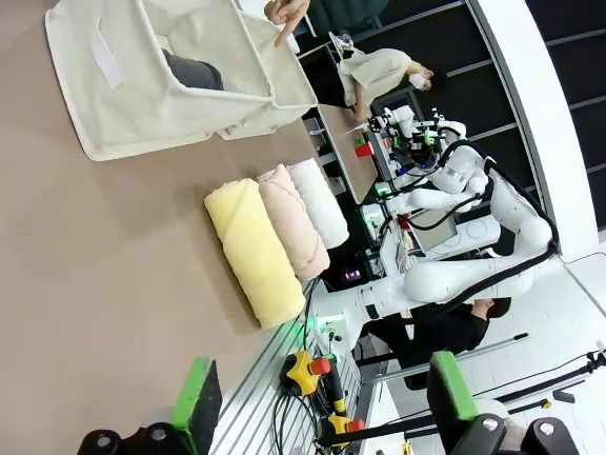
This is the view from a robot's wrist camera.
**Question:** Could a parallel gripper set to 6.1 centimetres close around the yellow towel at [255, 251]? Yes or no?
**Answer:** no

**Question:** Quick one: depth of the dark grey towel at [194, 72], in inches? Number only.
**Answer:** 17.9

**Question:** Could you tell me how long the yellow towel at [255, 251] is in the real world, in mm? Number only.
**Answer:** 211

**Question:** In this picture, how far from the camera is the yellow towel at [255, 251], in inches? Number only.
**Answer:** 20.5

